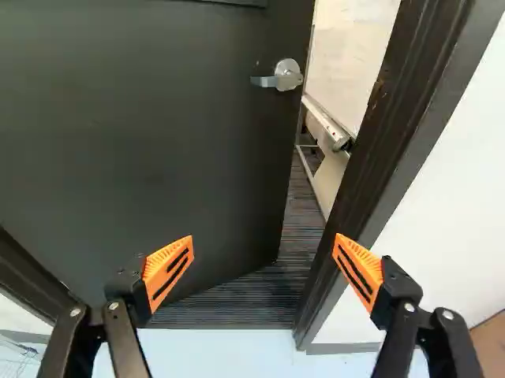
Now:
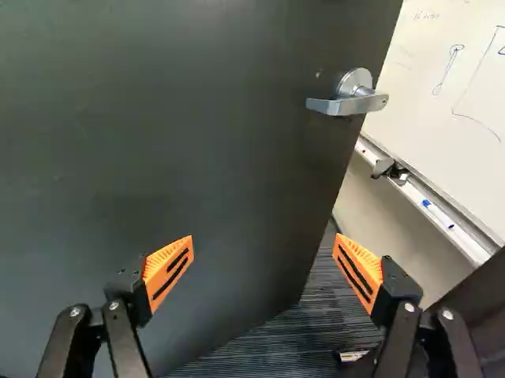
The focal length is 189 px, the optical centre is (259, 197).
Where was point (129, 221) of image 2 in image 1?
[141, 152]
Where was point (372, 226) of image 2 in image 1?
hidden
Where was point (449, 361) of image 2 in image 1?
on the gripper
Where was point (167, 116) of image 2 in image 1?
[164, 84]
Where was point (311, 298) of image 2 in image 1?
[285, 258]
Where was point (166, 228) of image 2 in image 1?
[164, 161]
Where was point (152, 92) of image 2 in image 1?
[156, 69]
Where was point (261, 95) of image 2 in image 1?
[221, 74]
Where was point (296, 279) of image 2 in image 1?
[270, 233]
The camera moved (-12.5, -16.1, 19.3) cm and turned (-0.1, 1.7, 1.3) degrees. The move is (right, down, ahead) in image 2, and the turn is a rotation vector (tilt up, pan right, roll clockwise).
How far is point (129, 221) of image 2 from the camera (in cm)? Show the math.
Match in image 1: (141, 152)
Lens distortion: small
Corrected for the turn = (141, 152) rotated by (0.1, -1.7, -1.3) degrees = (132, 154)
Shift in y = 154 - 221 = -67 px
Pixels from centre = 154 - 197 = -43 px
Depth = (focal length * move down - pixels from centre * move ahead) / shift = (189 * (-16.1) - (-43) * 19.3) / (-67) = (-3042.9 - (-829.9)) / (-67) = -2213 / (-67) = 33.0 cm
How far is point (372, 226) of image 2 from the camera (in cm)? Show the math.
Match in image 1: hidden, so can't triangulate
Depth by eye: about 111.5 cm
